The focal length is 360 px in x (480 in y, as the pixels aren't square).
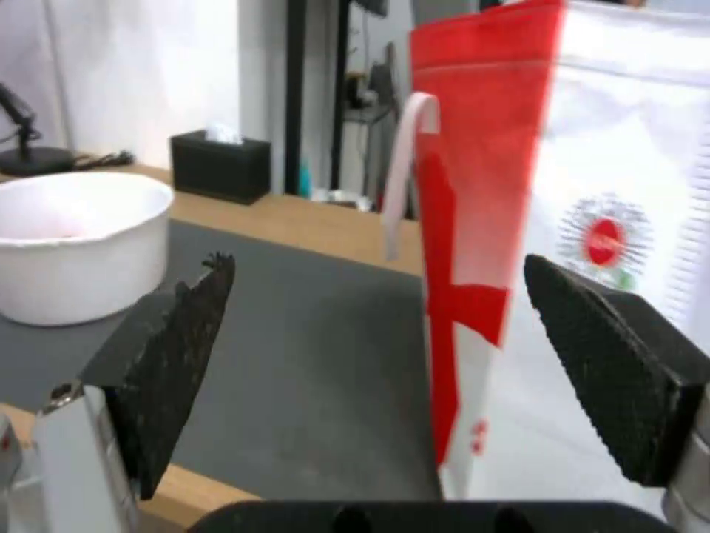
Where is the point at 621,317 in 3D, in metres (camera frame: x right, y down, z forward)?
(0.066, 0.010, 0.090)

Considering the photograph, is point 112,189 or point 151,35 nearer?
point 112,189

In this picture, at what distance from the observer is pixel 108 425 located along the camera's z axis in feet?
0.26

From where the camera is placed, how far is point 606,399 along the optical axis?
91 millimetres

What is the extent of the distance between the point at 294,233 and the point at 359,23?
2.11 metres

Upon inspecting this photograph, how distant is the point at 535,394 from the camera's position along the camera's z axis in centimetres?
23.2

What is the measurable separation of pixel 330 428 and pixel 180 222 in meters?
0.51

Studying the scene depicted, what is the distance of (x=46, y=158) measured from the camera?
0.83 m

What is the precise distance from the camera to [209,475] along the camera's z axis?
316mm

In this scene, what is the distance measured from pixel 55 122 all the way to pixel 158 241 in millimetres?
780

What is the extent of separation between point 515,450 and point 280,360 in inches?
10.94

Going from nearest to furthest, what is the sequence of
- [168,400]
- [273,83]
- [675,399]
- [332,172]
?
[675,399] → [168,400] → [273,83] → [332,172]

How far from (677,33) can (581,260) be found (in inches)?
3.61

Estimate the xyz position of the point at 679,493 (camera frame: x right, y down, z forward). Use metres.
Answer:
(0.068, 0.036, 0.076)

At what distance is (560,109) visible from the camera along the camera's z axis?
0.640ft

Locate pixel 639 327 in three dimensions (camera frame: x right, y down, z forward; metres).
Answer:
(0.068, 0.011, 0.086)

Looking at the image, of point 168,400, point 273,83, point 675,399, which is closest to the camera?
point 675,399

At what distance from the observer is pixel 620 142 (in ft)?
0.63

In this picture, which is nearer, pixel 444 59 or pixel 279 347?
pixel 444 59

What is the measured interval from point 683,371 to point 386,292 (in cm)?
49.7

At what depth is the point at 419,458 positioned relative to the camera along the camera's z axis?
340mm

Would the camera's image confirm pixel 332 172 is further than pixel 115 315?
Yes

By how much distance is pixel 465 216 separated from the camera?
241 millimetres
